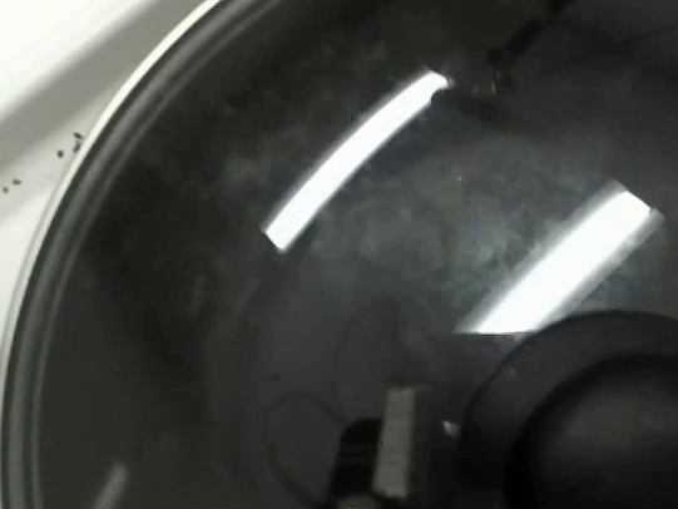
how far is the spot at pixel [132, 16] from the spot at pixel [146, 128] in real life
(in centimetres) They're about 11.4 centimetres apart.
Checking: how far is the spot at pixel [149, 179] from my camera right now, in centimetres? Maybe 22.4 centimetres.
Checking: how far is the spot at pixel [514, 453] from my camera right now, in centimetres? Looks like 15.2 centimetres.
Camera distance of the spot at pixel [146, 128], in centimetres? Its depth is about 22.2 centimetres.
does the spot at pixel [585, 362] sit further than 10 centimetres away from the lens Yep.
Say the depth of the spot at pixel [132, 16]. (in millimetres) It's roughly 322 millimetres from the lens.
